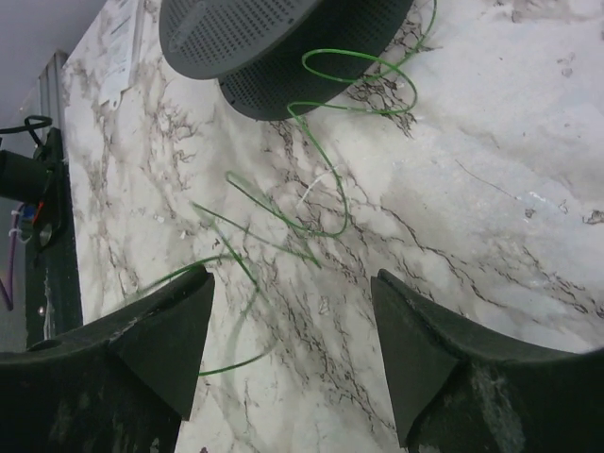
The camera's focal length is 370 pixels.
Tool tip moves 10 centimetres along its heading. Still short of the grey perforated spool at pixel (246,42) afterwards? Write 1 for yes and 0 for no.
1
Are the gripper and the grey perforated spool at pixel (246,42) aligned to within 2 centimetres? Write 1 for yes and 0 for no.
0
